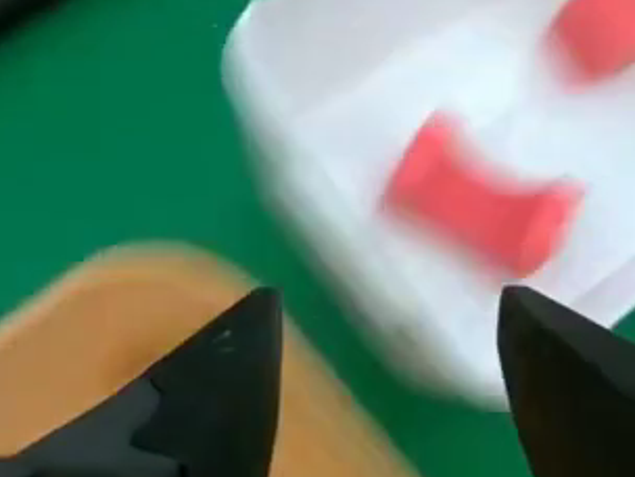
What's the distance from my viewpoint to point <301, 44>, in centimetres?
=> I'd estimate 19.9 centimetres.
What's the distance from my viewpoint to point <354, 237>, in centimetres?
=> I'd estimate 17.5 centimetres.
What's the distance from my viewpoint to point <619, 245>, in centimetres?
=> I'd estimate 26.1 centimetres.
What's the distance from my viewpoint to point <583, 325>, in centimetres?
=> I'd estimate 9.0 centimetres.
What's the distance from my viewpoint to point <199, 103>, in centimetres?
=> I'd estimate 27.3 centimetres.
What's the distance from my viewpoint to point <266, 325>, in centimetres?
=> I'd estimate 9.1 centimetres.
